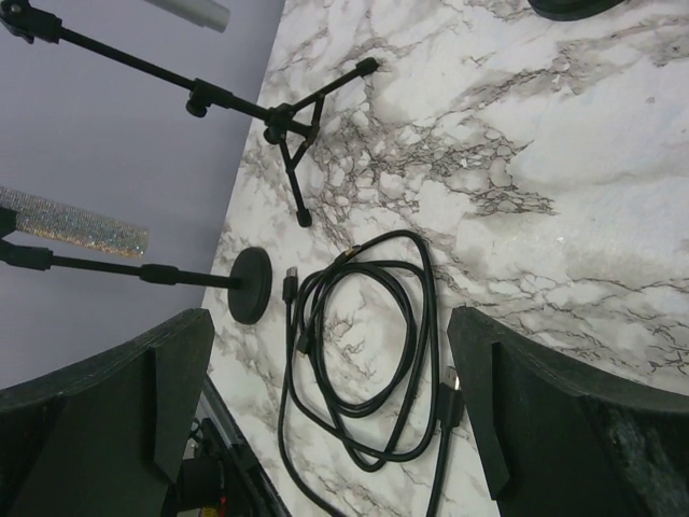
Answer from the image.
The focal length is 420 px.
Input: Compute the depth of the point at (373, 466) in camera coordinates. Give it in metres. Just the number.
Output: 0.365
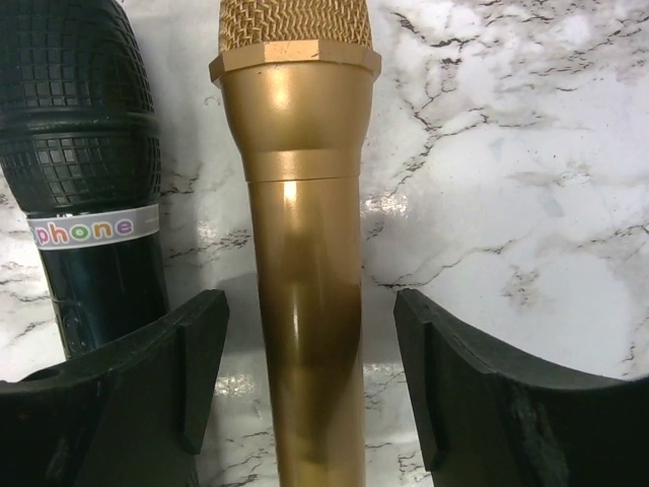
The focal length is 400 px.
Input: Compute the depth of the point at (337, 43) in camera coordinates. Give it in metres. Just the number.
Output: 0.101
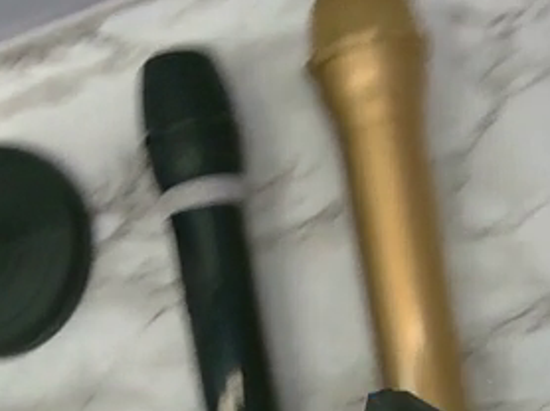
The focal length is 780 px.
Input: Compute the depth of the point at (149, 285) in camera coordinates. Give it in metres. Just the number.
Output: 0.357
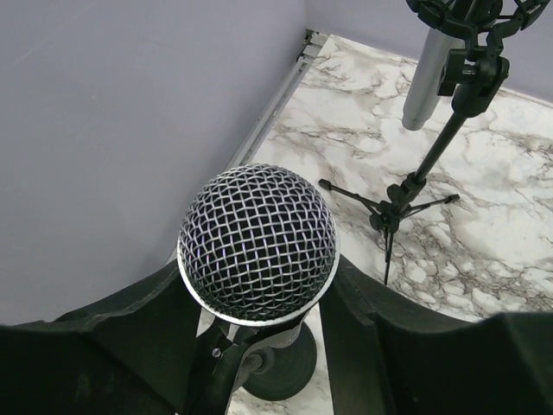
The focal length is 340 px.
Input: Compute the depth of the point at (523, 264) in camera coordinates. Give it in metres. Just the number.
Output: 0.450
